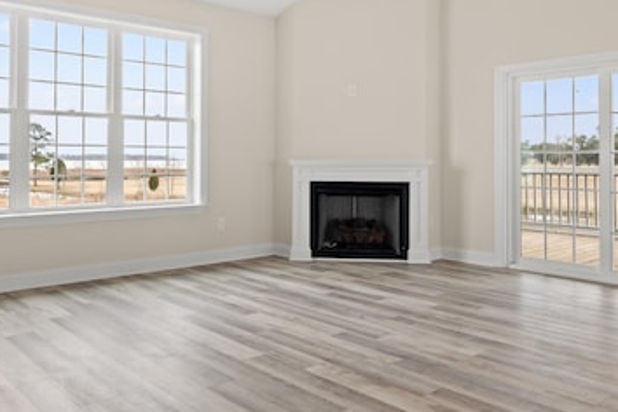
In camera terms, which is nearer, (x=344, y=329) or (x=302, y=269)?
(x=344, y=329)

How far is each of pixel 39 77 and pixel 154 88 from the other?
1.25 m

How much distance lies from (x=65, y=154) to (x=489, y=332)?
3.83 metres

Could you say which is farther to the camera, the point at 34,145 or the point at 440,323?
the point at 34,145

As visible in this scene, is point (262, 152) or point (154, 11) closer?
point (154, 11)

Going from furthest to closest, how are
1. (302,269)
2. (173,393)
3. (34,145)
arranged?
(302,269) > (34,145) > (173,393)

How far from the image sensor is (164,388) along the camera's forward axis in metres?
2.69

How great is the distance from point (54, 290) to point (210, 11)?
3.43 metres

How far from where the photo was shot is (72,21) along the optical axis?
16.3 feet

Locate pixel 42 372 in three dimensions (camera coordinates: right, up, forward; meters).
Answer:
(-1.39, -0.87, 2.80)

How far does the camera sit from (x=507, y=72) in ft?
19.7

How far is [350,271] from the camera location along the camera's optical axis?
5795 millimetres

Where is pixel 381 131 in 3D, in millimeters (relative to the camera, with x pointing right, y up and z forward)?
(780, 844, 6440)

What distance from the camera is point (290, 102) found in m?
6.67

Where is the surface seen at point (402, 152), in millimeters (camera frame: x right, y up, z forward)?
(993, 598, 6367)

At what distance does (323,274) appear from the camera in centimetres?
559

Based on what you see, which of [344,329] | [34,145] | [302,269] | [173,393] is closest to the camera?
[173,393]

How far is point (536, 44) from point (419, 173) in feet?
5.51

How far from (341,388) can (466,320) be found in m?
1.60

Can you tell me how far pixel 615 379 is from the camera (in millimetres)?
3085

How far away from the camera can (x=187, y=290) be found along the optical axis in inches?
188

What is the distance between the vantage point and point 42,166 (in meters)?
4.84

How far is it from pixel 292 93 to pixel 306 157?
80 cm
